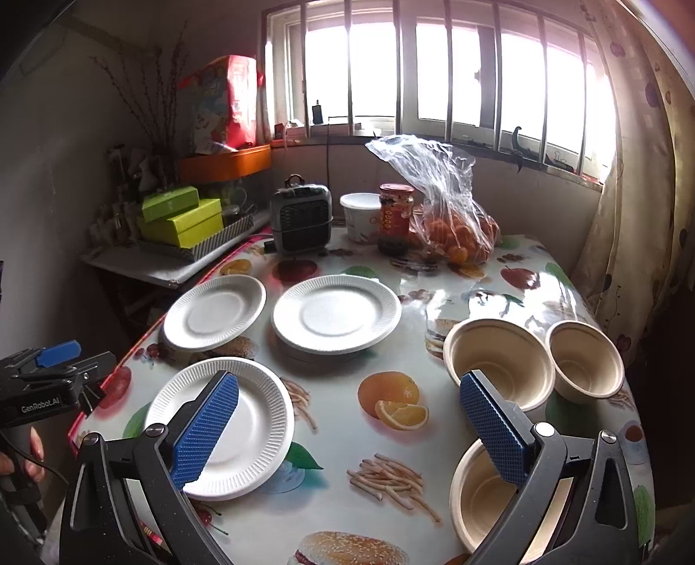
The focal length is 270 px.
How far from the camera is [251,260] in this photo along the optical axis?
0.520 metres

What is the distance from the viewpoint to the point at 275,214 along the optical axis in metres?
0.464

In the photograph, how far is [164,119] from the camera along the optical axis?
0.655 metres

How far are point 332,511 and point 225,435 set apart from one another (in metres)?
0.132

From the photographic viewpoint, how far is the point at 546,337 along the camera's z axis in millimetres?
257

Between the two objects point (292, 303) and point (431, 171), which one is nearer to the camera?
point (292, 303)

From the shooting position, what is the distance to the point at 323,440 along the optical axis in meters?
0.229

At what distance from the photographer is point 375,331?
32.7 centimetres

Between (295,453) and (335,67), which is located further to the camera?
(335,67)

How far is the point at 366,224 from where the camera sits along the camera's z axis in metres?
0.543

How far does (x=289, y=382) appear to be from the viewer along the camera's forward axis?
287 millimetres

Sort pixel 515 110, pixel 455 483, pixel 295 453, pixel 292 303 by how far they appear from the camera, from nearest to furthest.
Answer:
pixel 455 483 < pixel 295 453 < pixel 292 303 < pixel 515 110

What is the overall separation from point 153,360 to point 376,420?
311 mm

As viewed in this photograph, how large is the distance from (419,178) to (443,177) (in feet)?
0.181

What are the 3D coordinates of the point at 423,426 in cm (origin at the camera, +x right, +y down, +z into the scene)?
(7.6, 12.9, 23.7)

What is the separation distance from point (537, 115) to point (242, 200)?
0.938 meters

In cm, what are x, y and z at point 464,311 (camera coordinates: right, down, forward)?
(17.8, 2.4, 38.0)

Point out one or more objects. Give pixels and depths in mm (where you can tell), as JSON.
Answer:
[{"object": "red jar", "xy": [395, 214], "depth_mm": 477}, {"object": "small grey heater", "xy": [300, 217], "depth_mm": 479}, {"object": "white tub", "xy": [360, 214], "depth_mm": 531}, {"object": "curtain", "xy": [629, 243]}]
